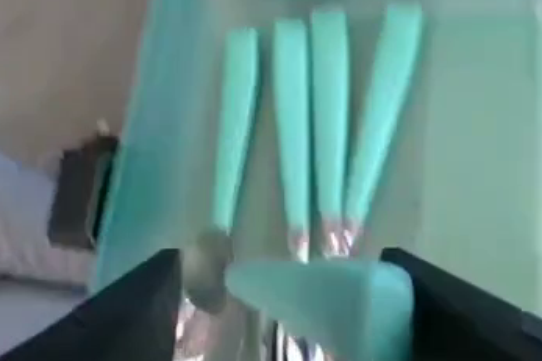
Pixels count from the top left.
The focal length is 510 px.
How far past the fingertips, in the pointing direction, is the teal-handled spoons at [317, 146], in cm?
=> roughly 14.1 centimeters
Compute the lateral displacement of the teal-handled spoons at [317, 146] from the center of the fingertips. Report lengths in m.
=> right: 0.024 meters
